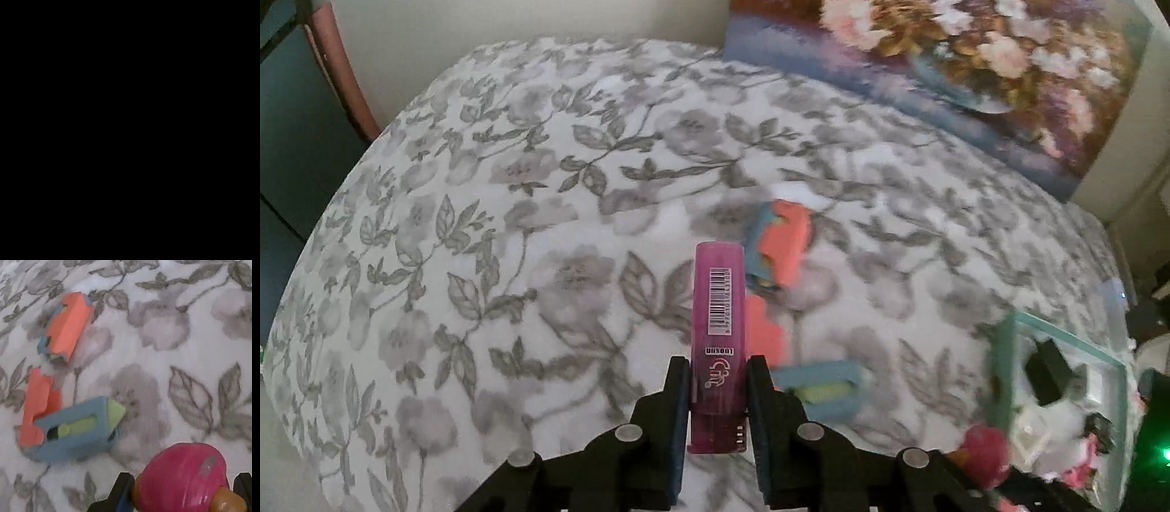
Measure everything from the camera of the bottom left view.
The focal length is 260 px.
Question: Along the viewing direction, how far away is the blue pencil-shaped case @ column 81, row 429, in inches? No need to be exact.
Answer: 7 inches

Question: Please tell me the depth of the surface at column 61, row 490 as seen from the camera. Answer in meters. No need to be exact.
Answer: 0.19 meters

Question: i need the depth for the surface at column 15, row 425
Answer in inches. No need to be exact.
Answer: 9 inches

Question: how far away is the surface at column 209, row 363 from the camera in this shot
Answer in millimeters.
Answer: 180 millimeters

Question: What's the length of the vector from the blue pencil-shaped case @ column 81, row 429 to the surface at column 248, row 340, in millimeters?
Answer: 137 millimeters

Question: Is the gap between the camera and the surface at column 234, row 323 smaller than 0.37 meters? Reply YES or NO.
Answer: YES

